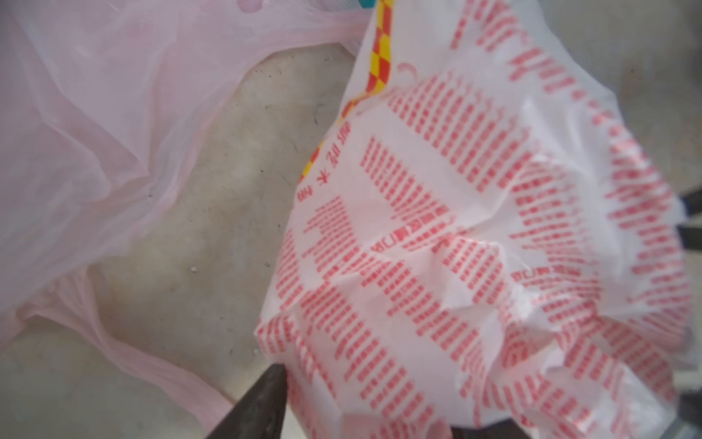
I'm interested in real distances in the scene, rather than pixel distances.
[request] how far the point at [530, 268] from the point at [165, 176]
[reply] 7.4 inches
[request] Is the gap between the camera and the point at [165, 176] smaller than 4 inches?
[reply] no
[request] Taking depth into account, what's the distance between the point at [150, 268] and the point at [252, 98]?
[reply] 4.8 inches
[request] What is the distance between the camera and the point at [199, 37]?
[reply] 6.2 inches
